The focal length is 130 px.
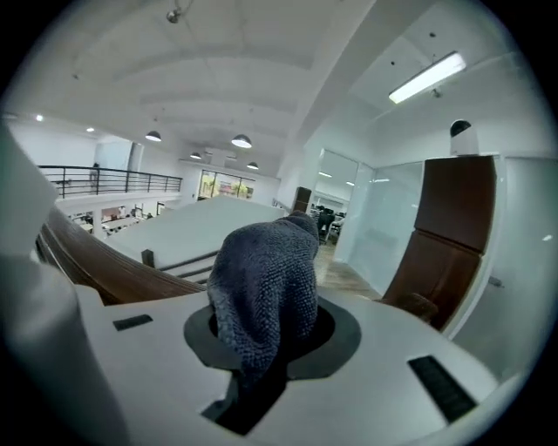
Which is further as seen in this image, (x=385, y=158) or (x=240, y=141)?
(x=240, y=141)

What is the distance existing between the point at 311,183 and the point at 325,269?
5.533ft

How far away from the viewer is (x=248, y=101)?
96.67 inches

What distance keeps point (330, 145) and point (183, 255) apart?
122.51 inches

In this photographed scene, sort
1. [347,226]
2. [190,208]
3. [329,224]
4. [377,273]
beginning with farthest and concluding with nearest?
[329,224] → [347,226] → [377,273] → [190,208]

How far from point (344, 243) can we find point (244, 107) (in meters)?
4.139

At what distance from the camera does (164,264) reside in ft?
5.172

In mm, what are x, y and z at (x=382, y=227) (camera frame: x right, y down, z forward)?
(1933, 115, 2089)

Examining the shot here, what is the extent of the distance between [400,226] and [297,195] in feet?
6.084

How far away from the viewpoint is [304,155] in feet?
7.670

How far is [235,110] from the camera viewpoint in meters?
2.813

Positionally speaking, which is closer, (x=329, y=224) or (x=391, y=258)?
(x=391, y=258)

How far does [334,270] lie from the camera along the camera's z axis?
2.415 meters

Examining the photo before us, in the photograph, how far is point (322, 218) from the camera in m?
3.693

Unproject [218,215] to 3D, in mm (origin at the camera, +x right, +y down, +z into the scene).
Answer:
(-716, -72, 1497)

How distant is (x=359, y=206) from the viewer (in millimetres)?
2594

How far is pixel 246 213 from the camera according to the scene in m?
1.517

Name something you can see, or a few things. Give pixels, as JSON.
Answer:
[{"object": "glass wall", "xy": [384, 218]}, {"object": "handrail", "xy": [91, 261]}, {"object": "cloth", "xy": [266, 279]}]
